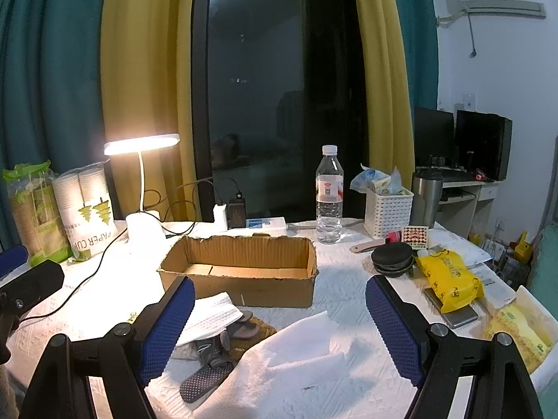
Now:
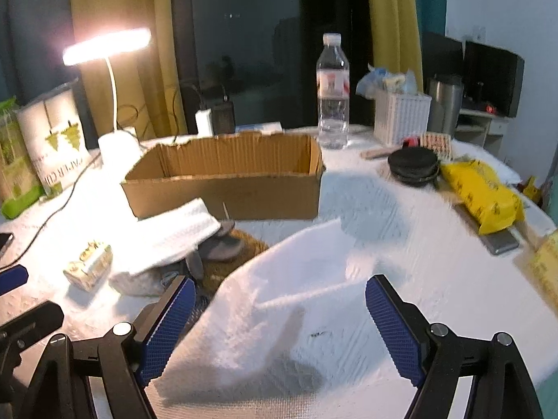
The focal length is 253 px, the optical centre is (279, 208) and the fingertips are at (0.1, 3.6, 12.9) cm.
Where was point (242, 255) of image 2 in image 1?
[257, 335]
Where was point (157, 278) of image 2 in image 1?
[194, 348]
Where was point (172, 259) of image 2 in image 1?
[207, 336]
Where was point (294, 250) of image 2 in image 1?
[293, 334]
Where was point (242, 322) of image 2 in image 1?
[259, 378]
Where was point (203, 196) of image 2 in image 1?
[228, 291]
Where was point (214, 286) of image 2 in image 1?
[237, 355]
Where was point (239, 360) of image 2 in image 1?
[256, 402]
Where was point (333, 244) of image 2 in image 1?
[321, 329]
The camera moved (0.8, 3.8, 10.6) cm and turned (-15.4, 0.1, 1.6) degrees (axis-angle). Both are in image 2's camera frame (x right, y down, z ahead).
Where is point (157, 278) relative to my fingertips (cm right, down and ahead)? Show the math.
Match in image 1: (194, 348)
Lens distortion: large, but it has little effect on this depth
With the camera's turn undone = (194, 348) rotated by (15.4, -0.1, -1.6) degrees = (205, 271)
Disparity in x = 205 - 157 = 48 px
Pixels from centre = 205 - 279 = -74 px
Depth = (focal length * move right - pixels from centre * move ahead) / disparity = (253 * 0.8 - (-74) * 10.6) / 48 = (202.4 - (-784.4)) / 48 = 986.8 / 48 = 20.6 cm
Right of the camera ≈ -11.2 cm
Down from the camera ≈ 6.4 cm
From the fingertips = (right, down, depth) - fingertips = (-11.2, 6.4, 20.6) - (0.1, 3.6, 12.9) = (-11.3, 2.8, 7.7) cm
Between the fingers? no
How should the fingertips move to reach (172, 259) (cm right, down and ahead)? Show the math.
Match in image 1: (207, 336)
Lens distortion: large, but it has little effect on this depth
With the camera's turn undone = (207, 336) rotated by (15.4, -0.1, -1.6) degrees = (215, 261)
Disparity in x = 215 - 172 = 43 px
Pixels from centre = 215 - 279 = -64 px
Depth = (focal length * move right - pixels from centre * move ahead) / disparity = (253 * 0.8 - (-64) * 10.6) / 43 = (202.4 - (-678.4)) / 43 = 880.8 / 43 = 20.5 cm
Right of the camera ≈ -9.4 cm
Down from the camera ≈ 4.5 cm
From the fingertips = (right, down, depth) - fingertips = (-9.4, 4.5, 20.5) - (0.1, 3.6, 12.9) = (-9.5, 0.9, 7.6) cm
Between the fingers? no
